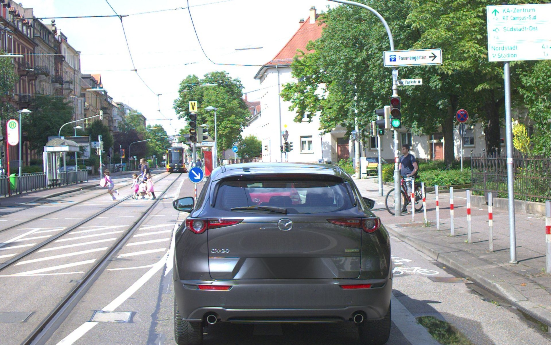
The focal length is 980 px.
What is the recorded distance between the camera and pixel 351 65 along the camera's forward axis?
44908 millimetres

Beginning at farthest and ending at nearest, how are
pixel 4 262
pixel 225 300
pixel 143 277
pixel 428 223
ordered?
pixel 428 223 > pixel 4 262 > pixel 143 277 > pixel 225 300

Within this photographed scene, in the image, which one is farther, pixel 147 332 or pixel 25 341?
pixel 147 332

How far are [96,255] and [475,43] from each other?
1889 centimetres

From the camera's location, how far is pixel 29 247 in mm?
17831

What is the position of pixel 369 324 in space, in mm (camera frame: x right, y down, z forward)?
(765, 1228, 7818)

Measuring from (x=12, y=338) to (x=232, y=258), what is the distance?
235cm

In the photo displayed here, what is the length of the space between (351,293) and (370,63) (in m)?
38.5

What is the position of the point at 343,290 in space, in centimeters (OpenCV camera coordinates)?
(53, 91, 742)

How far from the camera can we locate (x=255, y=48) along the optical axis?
196 feet

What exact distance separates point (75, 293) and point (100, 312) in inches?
66.5

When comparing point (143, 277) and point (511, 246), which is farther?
point (511, 246)

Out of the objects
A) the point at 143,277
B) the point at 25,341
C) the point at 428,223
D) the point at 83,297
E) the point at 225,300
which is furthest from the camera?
the point at 428,223

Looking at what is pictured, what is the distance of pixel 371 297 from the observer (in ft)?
24.4

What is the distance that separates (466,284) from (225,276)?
6020mm

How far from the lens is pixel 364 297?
7.39 metres

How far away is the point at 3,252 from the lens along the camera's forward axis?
55.6 ft

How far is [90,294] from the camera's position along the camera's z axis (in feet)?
37.2

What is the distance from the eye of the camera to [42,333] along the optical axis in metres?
8.84

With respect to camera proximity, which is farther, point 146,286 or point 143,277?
point 143,277

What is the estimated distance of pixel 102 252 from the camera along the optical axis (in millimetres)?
16524

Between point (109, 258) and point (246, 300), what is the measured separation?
27.7 feet

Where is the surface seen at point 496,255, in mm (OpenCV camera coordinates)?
(3349, 1286, 14803)
